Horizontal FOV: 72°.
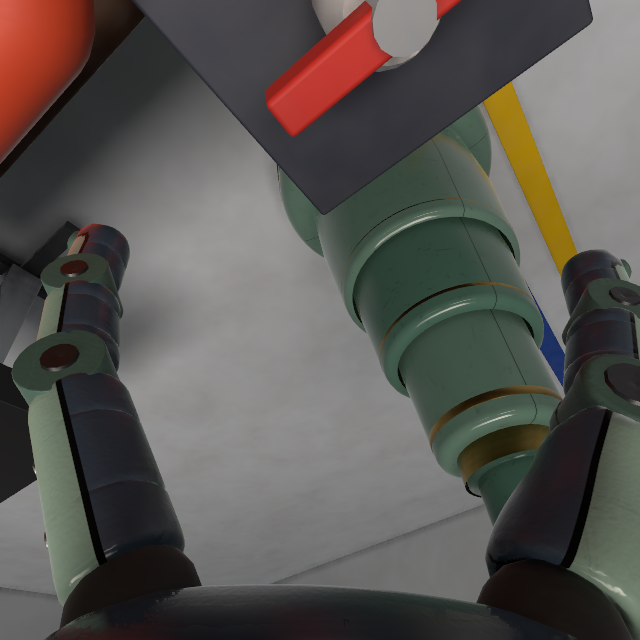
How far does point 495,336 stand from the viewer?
54.4 centimetres

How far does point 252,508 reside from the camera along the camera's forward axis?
95.91 inches

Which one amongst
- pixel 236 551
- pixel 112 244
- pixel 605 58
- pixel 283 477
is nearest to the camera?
pixel 112 244

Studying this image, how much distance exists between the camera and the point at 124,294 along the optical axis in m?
1.30

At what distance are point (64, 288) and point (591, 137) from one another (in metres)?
1.36

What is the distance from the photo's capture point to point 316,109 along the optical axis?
13.7 cm

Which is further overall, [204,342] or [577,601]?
[204,342]

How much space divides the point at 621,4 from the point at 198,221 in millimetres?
1054

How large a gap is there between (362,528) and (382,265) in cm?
261.5

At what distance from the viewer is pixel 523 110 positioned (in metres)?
1.06

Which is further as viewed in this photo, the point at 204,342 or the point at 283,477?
the point at 283,477

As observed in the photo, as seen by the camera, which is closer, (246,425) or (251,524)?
(246,425)

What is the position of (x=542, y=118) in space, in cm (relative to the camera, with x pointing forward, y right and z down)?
(107.5, 54.0, -48.9)

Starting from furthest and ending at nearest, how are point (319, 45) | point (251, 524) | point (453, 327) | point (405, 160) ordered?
1. point (251, 524)
2. point (405, 160)
3. point (453, 327)
4. point (319, 45)

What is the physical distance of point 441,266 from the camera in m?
0.60

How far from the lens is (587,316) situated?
0.239 feet

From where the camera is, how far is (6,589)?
2.83 metres

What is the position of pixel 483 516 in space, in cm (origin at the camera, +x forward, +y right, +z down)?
(276.7, 102.1, 122.7)

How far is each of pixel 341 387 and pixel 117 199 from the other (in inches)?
41.11

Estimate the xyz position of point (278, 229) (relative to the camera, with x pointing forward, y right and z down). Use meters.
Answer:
(1.206, -0.113, -0.246)

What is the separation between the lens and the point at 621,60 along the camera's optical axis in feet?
3.29

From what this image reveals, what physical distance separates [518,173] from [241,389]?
45.90 inches

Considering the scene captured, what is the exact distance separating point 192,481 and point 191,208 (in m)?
1.50
